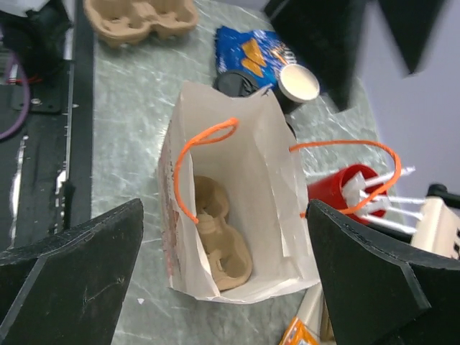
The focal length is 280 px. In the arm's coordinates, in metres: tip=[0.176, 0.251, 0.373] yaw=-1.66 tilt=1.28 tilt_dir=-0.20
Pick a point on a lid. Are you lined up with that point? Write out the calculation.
Lid: pixel (235, 83)
Spot straight below the gripper: (155, 259)
Gap right in the image ≈ 0.094 m
Gap up in the image ≈ 0.296 m
Image right, in the arm's axes = (cos(yaw), sin(yaw)) = (cos(-1.66), sin(-1.66)) = (-0.089, -0.996)
Image up, in the arm's axes = (-sin(yaw), cos(yaw)) = (0.996, -0.089)
Move = gap right × image right + gap up × image up = 0.094 × (-0.089, -0.996) + 0.296 × (0.996, -0.089) = (0.286, -0.120) m
Target = tip + move = (0.176, 0.251) + (0.286, -0.120) = (0.462, 0.131) m
Length of the move = √(0.286² + (-0.120)²) = 0.310 m
Lined up (within 0.02 m)? 0.310 ≥ 0.02, so no
